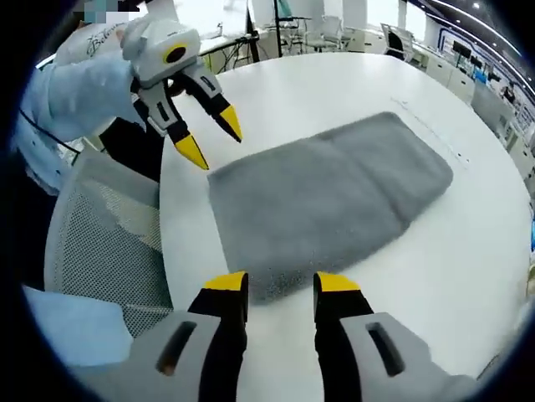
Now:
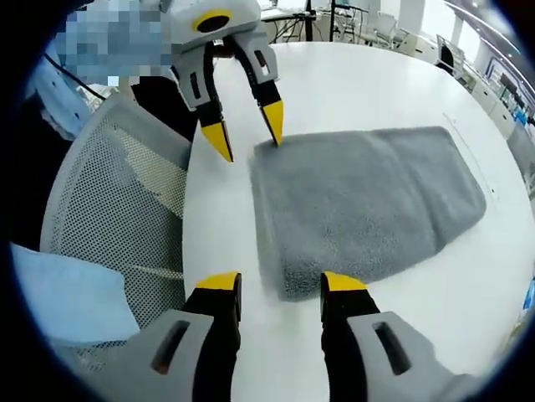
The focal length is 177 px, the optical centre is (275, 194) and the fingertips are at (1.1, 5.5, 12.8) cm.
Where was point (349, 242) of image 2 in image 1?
[306, 242]
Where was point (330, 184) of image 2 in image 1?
[279, 195]
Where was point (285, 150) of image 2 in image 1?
[235, 173]
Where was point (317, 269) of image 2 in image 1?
[277, 272]
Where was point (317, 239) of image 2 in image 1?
[275, 245]
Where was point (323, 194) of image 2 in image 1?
[275, 204]
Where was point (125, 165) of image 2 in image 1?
[107, 212]
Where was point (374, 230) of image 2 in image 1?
[329, 226]
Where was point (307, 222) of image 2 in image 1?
[264, 232]
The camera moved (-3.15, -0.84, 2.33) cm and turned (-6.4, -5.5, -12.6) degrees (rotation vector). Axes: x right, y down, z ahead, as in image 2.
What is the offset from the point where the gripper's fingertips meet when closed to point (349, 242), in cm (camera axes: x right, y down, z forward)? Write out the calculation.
Match in image 1: (306, 242)
Lens distortion: too large to triangulate
Depth by eye: about 15.0 cm
Right of the camera: about 6.8 cm
Down from the camera: about 4.4 cm
From the fingertips = (right, down, depth) - fingertips = (6.8, 4.4, 15.0) - (1.1, 5.5, 12.8) = (5.7, -1.1, 2.2) cm
Between the fingers? no
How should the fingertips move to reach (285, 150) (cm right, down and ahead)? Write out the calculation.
Match in image 1: (235, 173)
Lens distortion: small
Corrected for the turn = (235, 173) rotated by (6.4, 5.5, 12.6) degrees = (259, 147)
Disparity in x = 259 - 285 = -26 px
Pixels from centre = 259 - 275 = -16 px
Depth = (focal length * move right - pixels from centre * move ahead) / disparity = (177 * (-3.15) - (-16) * 2.33) / (-26) = (-557.55 - (-37.28)) / (-26) = -520.27 / (-26) = 20.0 cm
Right of the camera: about 1.1 cm
Down from the camera: about -5.2 cm
From the fingertips = (right, down, depth) - fingertips = (1.1, -5.2, 20.0) - (1.1, 5.5, 12.8) = (0.0, -10.7, 7.2) cm
Between the fingers? no
